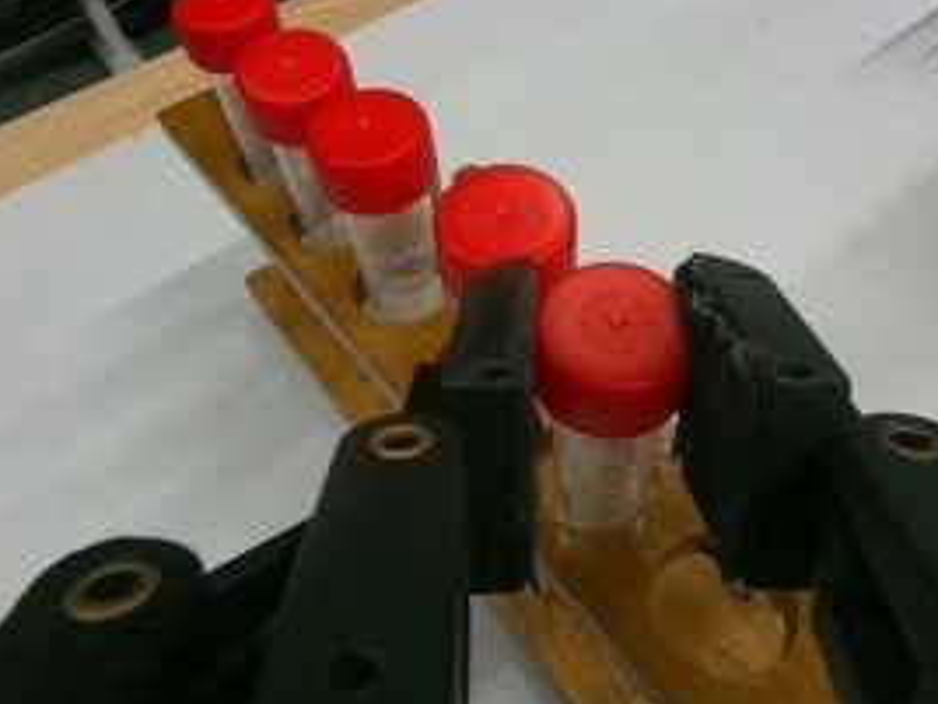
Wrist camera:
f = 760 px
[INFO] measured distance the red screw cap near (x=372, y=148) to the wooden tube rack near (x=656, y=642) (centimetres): 9
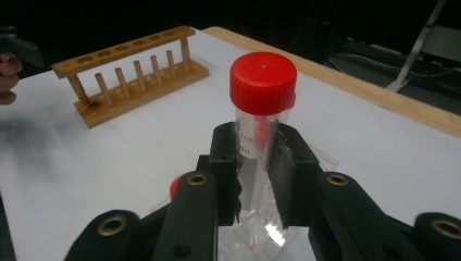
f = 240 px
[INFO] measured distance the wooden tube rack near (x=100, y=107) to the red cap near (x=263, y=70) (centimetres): 40
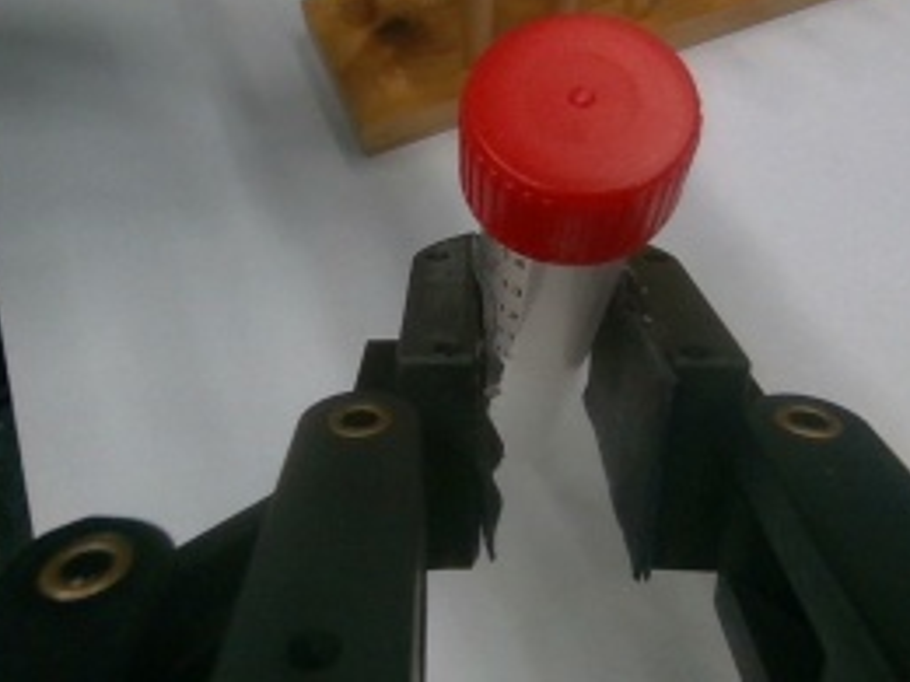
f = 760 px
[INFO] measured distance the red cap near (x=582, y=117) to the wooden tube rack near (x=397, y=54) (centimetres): 21
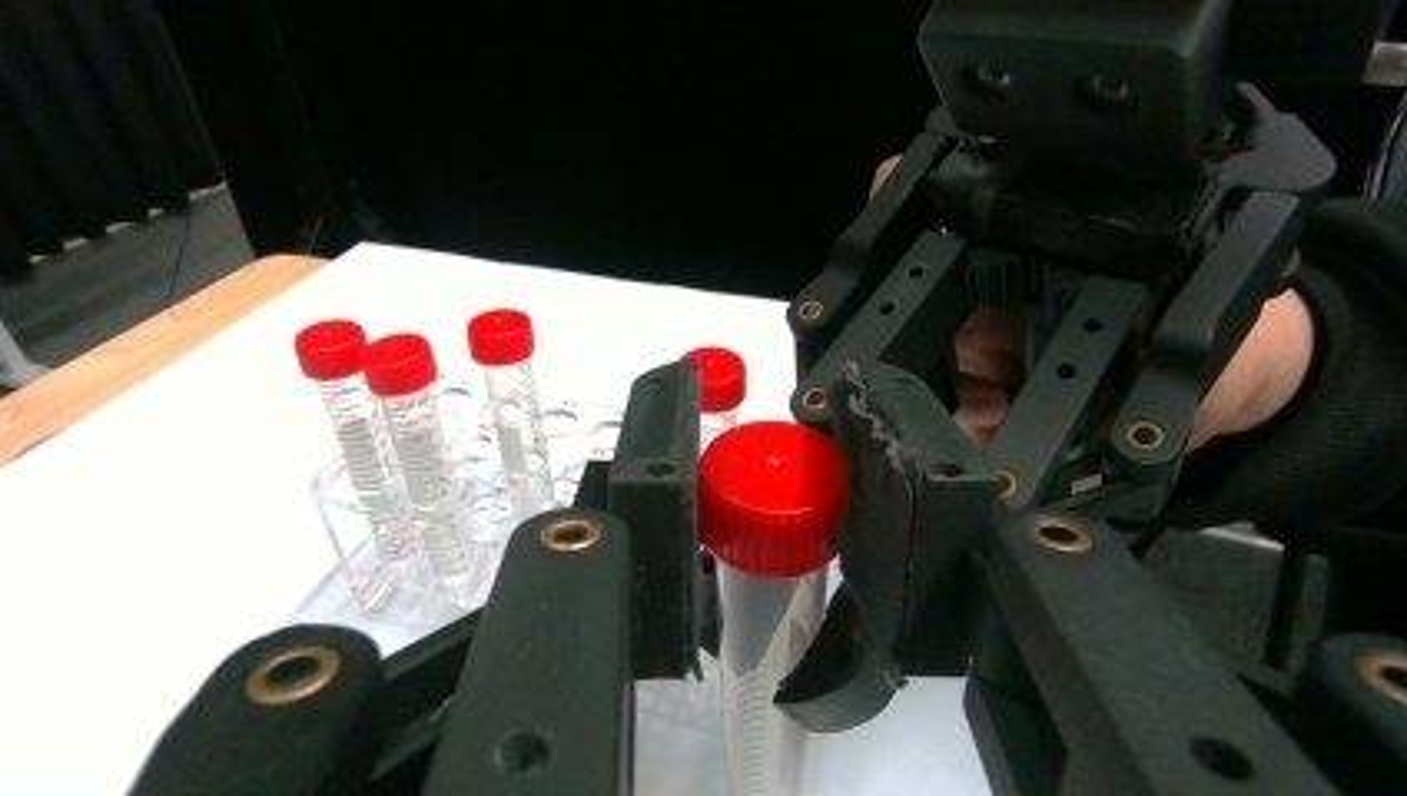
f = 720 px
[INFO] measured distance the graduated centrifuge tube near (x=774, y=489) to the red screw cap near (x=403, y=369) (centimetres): 16
